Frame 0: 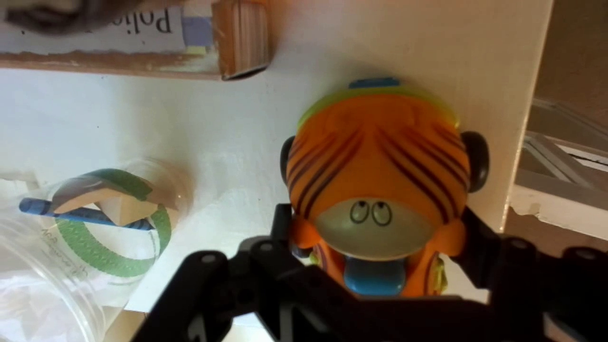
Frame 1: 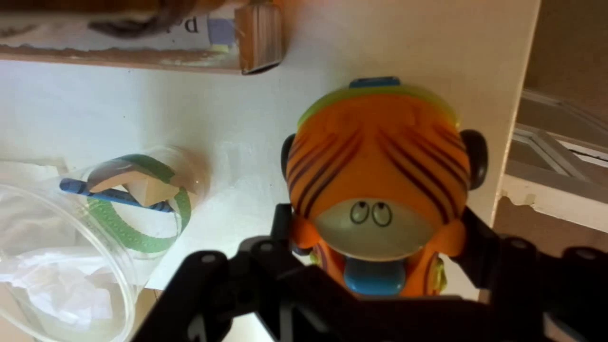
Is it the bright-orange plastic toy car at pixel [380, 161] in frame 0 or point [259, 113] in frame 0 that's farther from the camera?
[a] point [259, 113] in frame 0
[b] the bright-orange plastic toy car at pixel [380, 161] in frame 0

a

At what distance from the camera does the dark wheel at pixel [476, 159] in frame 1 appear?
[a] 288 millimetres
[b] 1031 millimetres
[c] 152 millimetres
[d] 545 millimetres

c

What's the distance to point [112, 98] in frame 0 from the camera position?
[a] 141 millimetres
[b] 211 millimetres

b

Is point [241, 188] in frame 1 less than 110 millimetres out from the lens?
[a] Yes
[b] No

b

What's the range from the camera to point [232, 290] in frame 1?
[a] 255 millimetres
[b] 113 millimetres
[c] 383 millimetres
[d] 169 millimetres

b

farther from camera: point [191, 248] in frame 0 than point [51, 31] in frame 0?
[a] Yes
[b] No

a

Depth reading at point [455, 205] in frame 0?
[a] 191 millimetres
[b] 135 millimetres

b

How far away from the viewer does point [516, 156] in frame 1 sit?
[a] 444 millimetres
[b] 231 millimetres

a

